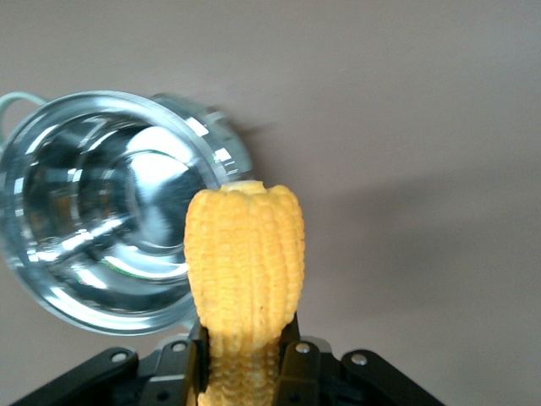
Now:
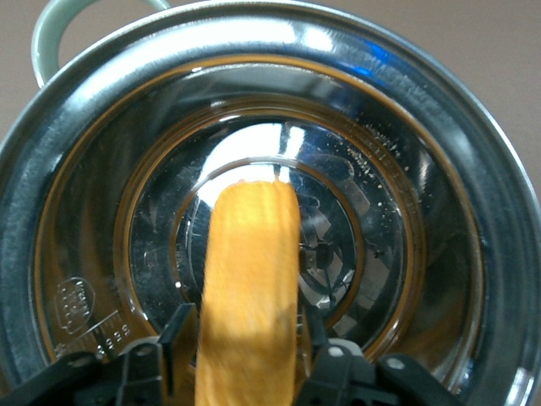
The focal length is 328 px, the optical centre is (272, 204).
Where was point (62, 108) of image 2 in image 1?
[26, 155]
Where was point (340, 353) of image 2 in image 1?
on the gripper
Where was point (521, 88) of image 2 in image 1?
[303, 75]
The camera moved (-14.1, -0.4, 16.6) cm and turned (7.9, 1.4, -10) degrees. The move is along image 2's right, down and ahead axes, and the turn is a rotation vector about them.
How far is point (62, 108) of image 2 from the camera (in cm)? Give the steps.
Same point in image 1: (26, 155)
Lens distortion: small
With the camera's turn undone = (26, 155) rotated by (-7.9, -1.4, 10) degrees = (27, 157)
Disparity in y = 157 − 108 = 49 px
Pixels from centre = 157 − 204 = -47 px
Depth = (focal length × move down − pixels from centre × move ahead) ÷ disparity = (328 × (-0.4) − (-47) × 16.6) ÷ 49 = (-131.2 − (-780.2)) ÷ 49 = 649 ÷ 49 = 13.2 cm
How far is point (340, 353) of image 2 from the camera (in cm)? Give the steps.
Same point in image 1: it moves with the camera, so can't triangulate
Estimated depth ≈ 11.3 cm
